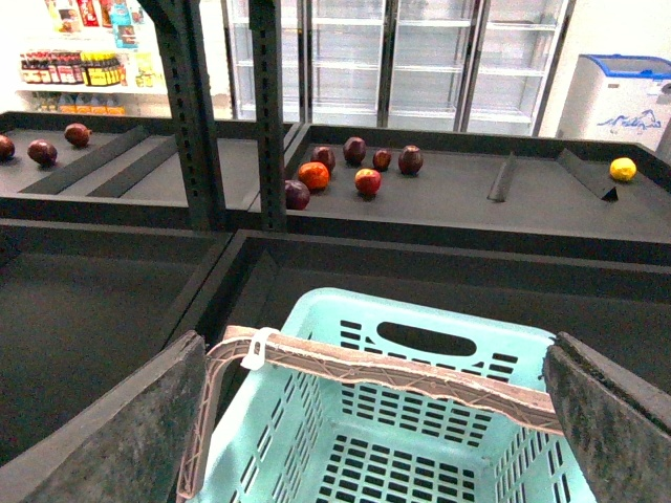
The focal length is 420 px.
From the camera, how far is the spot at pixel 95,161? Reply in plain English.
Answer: The camera is 133.2 centimetres from the spot at pixel 95,161.
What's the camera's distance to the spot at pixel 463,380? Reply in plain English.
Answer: It's roughly 21.6 centimetres from the lens.
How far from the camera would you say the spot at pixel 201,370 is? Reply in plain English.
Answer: Roughly 10.0 centimetres.
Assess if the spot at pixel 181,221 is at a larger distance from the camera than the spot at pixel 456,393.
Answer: Yes.
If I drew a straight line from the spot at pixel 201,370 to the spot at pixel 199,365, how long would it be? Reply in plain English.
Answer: That's roughly 0.7 centimetres.
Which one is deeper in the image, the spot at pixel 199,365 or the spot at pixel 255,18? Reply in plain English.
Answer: The spot at pixel 255,18.
